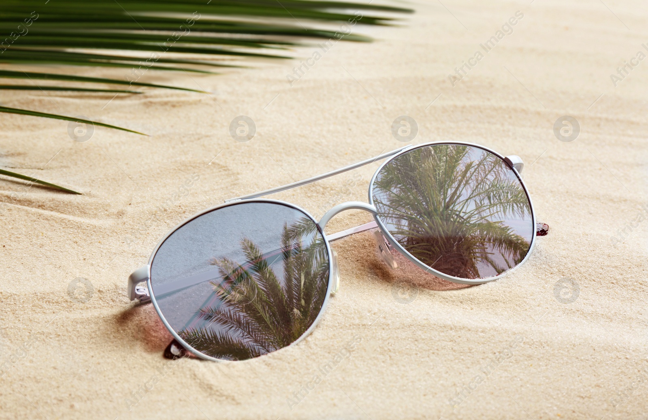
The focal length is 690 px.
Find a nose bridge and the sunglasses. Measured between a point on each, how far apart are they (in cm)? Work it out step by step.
Nose bridge: at (343, 208), depth ≈ 22.7 cm
Sunglasses: at (297, 265), depth ≈ 22.0 cm
Offset across the image ≈ 2.4 cm
Depth offset = 22.7 - 22.0 = 0.7 cm
Straight-line distance = √(offset across the image² + depth offset²) = √(2.4² + 0.7²) = 2.5 cm
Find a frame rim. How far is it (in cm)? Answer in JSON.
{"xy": [222, 206], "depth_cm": 22.6}
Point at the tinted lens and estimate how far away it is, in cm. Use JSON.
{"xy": [241, 279], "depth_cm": 21.5}
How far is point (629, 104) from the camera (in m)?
0.328
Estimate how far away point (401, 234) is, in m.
0.235
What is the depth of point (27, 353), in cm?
20.2
